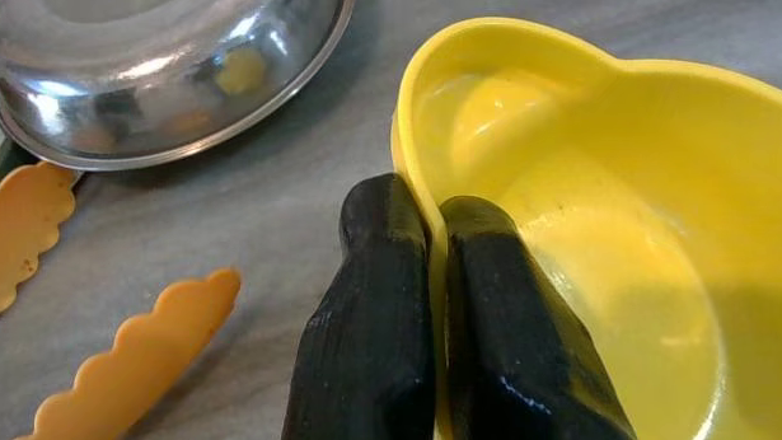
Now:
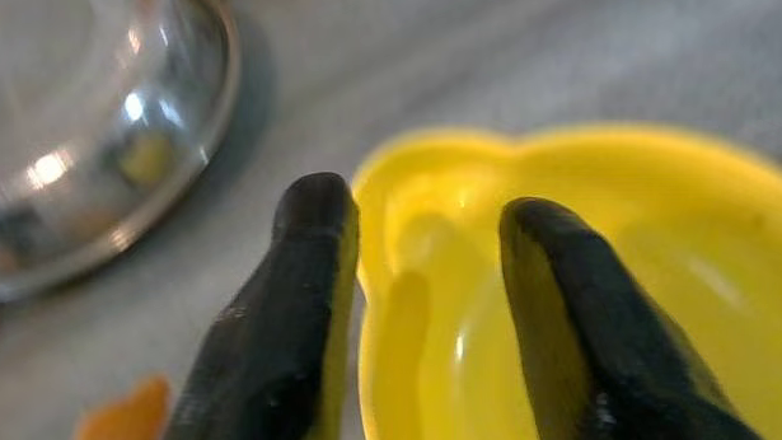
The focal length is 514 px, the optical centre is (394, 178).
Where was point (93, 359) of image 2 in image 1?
[165, 251]
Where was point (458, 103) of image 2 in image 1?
hidden
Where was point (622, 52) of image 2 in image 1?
[739, 61]
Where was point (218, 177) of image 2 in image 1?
[308, 109]
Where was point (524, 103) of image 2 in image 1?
hidden
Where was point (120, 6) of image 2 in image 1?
out of view
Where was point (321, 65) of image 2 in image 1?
[425, 24]
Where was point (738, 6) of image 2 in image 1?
out of view
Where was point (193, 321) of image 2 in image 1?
[266, 235]
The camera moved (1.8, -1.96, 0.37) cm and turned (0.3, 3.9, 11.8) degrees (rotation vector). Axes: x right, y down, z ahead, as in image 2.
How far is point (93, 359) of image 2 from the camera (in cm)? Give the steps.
Same point in image 1: (165, 251)
Lens distortion: small
With the camera's turn undone = (165, 251) rotated by (-0.3, -3.9, -11.8) degrees = (143, 307)
Disparity in y = 307 − 359 = -52 px
Pixels from centre = 307 − 178 = 129 px
Depth = (focal length × move down − pixels from centre × move ahead) / disparity = (514 × (-1.96) − 129 × 0.37) / (-52) = (-1007.44 − 47.73) / (-52) = -1055.17 / (-52) = 20.3 cm
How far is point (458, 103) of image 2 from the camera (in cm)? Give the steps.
Same point in image 1: hidden, so can't triangulate
Estimated depth ≈ 21.3 cm
